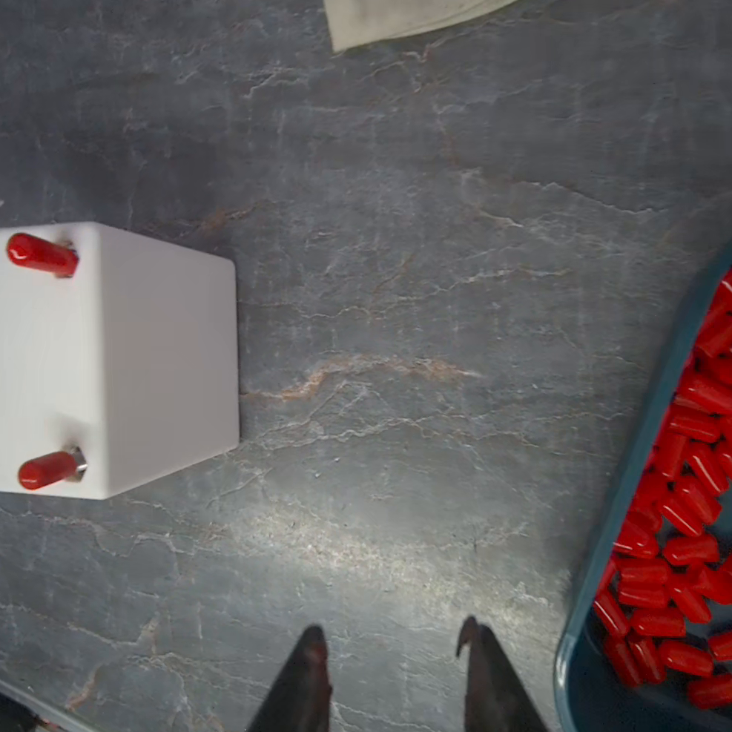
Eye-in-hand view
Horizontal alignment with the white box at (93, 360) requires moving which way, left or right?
Left
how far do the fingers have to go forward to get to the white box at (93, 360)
123 mm
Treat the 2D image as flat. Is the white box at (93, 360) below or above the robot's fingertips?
Above
